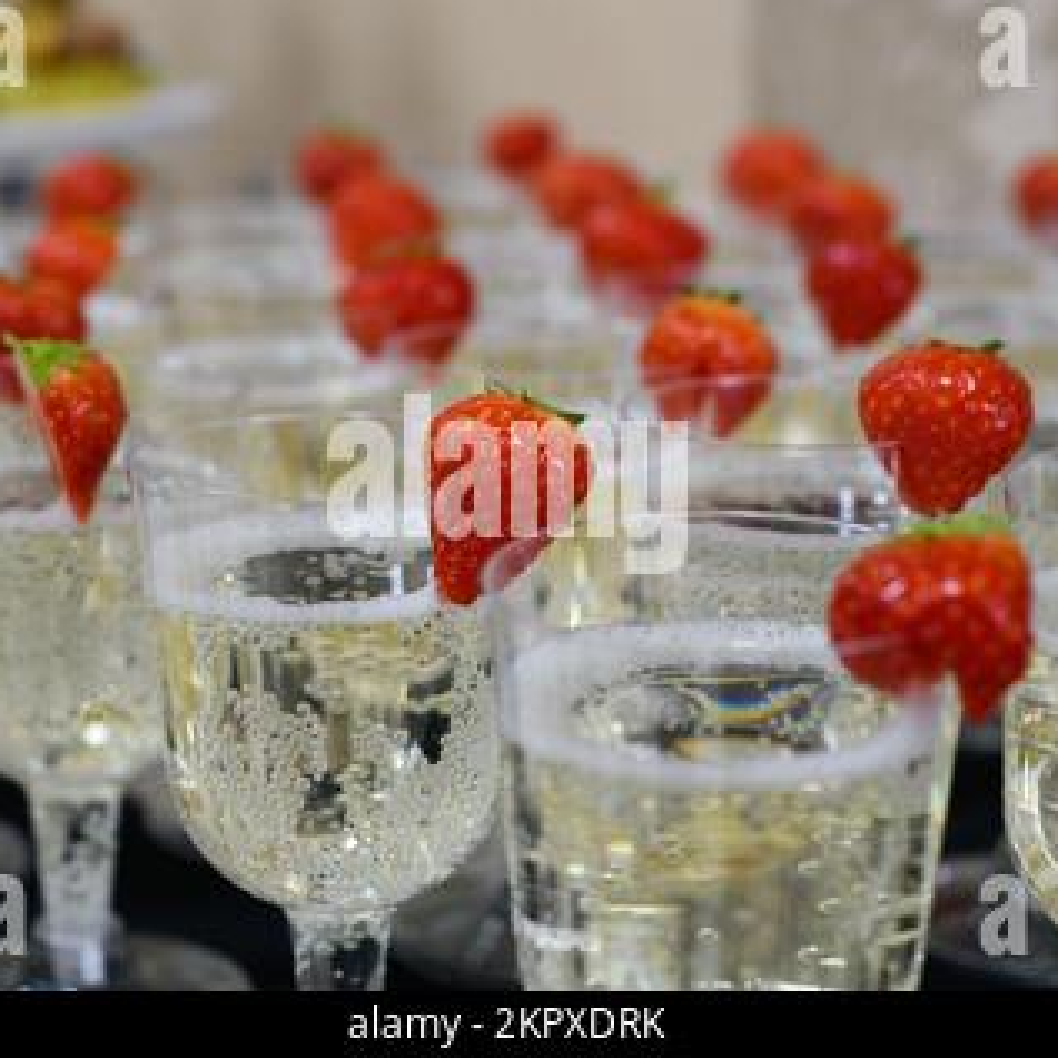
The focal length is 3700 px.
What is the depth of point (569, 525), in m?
0.635
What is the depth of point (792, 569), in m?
0.624
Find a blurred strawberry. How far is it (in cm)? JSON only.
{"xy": [709, 362], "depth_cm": 75.8}
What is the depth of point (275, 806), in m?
0.649
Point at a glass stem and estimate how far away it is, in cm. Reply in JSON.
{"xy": [75, 879], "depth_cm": 79.4}
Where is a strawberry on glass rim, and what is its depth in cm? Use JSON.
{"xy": [512, 465], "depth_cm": 62.6}
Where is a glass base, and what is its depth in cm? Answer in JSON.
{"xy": [125, 976], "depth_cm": 79.7}
